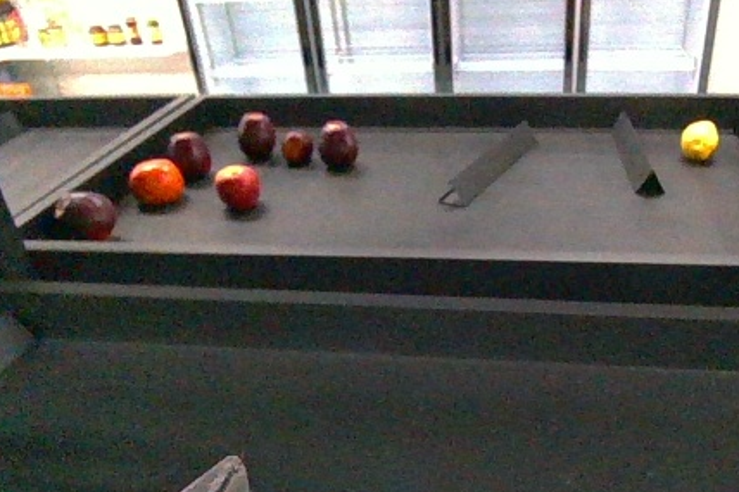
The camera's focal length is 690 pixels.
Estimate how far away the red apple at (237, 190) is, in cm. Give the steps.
True span ≈ 7.6 cm
Opposite edges: (237, 164), (237, 211)
Span in the image = 211 - 164 = 47 px
Distance from the camera = focal length * true span / span in the image = 690 * 7.6 / 47 = 111.6 cm
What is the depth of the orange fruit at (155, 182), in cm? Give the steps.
True span ≈ 8.7 cm
Opposite edges: (128, 182), (183, 182)
Span in the image = 183 - 128 = 55 px
Distance from the camera = focal length * true span / span in the image = 690 * 8.7 / 55 = 109.1 cm
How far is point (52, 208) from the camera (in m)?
1.032
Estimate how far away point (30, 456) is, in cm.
67.8
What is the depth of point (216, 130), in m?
1.546
